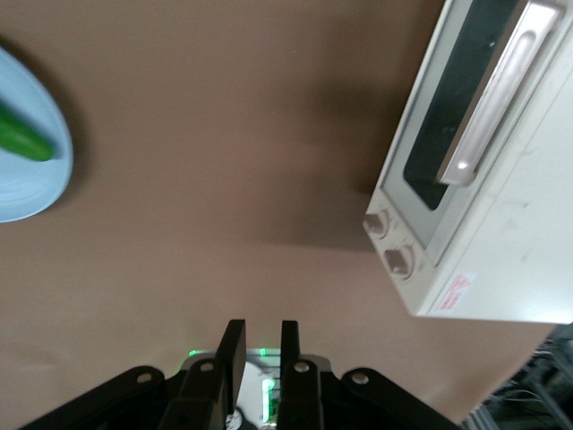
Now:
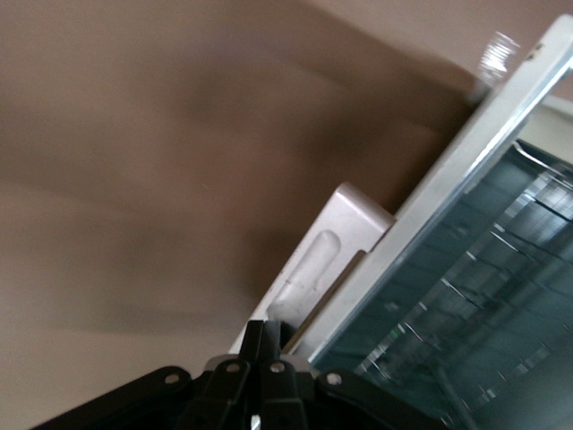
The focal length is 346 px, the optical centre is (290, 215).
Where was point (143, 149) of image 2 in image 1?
[255, 31]
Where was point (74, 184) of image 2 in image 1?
[221, 65]
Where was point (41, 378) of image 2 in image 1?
[216, 226]
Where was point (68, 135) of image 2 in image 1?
[214, 31]
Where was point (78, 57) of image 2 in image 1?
out of view
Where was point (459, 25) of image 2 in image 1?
out of view
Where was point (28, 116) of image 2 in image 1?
[194, 23]
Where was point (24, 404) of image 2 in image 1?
[208, 249]
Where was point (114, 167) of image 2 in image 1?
[240, 48]
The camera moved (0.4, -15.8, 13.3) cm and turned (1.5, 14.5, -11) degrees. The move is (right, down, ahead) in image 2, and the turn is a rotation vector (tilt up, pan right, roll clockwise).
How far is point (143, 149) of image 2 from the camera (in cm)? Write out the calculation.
Same point in image 1: (255, 31)
Lens distortion: small
Without the rotation = (255, 31) rotated by (-1.5, -14.5, 11) degrees = (201, 22)
Parallax in y = 22 - 149 = -127 px
Pixels from centre = 22 - 215 = -193 px
Depth = (focal length * move down - pixels from centre * move ahead) / parallax = (346 * (-15.8) - (-193) * 13.3) / (-127) = (-5466.8 - (-2566.9)) / (-127) = -2899.9 / (-127) = 22.8 cm
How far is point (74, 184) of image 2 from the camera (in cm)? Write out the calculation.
Same point in image 1: (221, 65)
Lens distortion: small
Without the rotation = (221, 65) rotated by (-1.5, -14.5, 11) degrees = (157, 45)
Parallax in y = 45 - 184 = -139 px
Pixels from centre = 45 - 215 = -170 px
Depth = (focal length * move down - pixels from centre * move ahead) / parallax = (346 * (-15.8) - (-170) * 13.3) / (-139) = (-5466.8 - (-2261)) / (-139) = -3205.8 / (-139) = 23.1 cm
